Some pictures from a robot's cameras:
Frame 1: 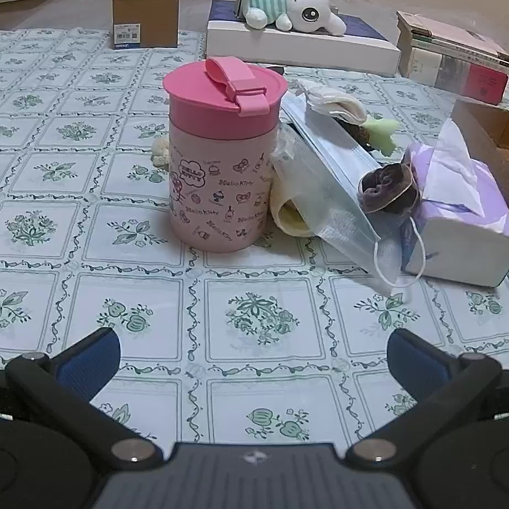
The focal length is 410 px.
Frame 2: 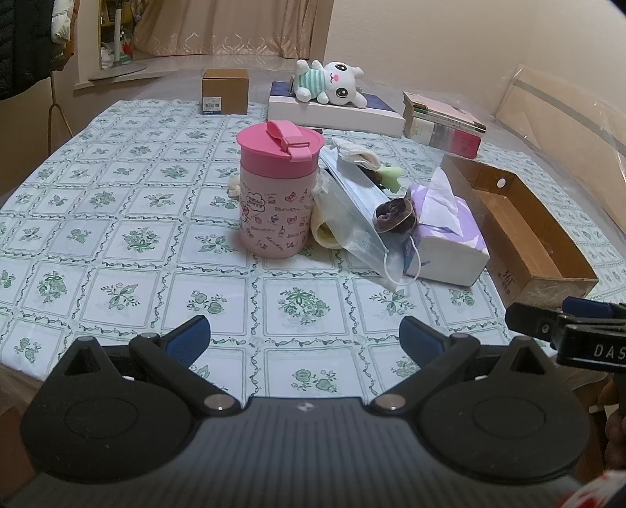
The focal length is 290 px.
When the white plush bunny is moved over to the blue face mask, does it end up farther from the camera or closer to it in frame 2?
closer
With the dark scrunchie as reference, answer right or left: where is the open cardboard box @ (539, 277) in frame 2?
right
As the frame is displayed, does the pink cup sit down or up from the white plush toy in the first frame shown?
down
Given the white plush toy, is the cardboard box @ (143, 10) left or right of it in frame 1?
left
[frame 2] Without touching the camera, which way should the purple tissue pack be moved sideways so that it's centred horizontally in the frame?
left
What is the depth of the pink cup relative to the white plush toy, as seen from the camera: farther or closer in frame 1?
closer
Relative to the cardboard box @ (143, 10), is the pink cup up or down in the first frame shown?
down
